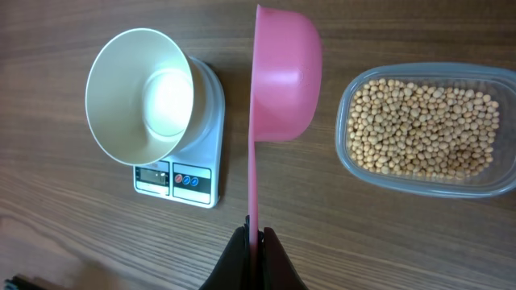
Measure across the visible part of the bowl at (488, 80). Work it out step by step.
Actual size: about 12.3 cm
Edges: (425, 63), (425, 195)
Size in pixels = 195 - 63 = 132 px
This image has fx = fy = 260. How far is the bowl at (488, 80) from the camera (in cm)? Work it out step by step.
Distance = focal length * actual size / size in pixels = 260 * 12.3 / 132 = 24.2 cm
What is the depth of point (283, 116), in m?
0.106
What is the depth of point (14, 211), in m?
0.561
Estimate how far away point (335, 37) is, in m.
0.336
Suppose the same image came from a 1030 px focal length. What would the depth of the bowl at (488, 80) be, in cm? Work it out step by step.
Distance = focal length * actual size / size in pixels = 1030 * 12.3 / 132 = 96.0 cm
